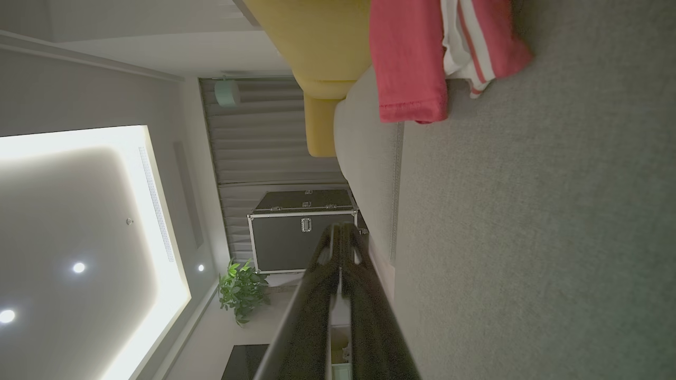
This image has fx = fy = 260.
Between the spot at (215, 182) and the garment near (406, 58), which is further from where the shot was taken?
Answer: The spot at (215, 182)
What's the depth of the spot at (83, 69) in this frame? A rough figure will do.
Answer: 192 cm
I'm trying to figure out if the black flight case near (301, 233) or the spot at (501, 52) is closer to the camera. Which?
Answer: The spot at (501, 52)
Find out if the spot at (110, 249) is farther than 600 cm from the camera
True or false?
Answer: False
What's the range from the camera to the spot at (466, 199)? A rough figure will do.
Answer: 20 cm
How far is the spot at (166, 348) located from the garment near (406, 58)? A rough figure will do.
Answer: 370 cm
